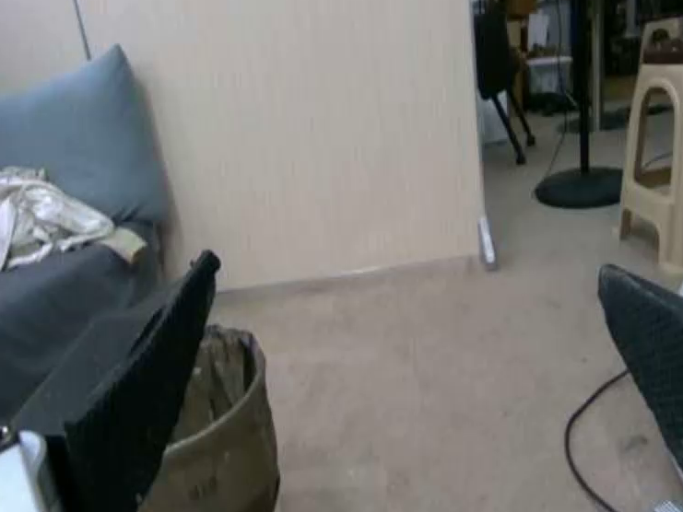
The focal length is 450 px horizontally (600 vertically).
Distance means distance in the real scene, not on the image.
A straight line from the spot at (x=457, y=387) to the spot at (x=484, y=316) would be twenty-eight centimetres long.
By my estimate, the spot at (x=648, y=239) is one hundred thirty-six centimetres from the camera.
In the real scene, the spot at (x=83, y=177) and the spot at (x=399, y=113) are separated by one hundred four centimetres, point to point.
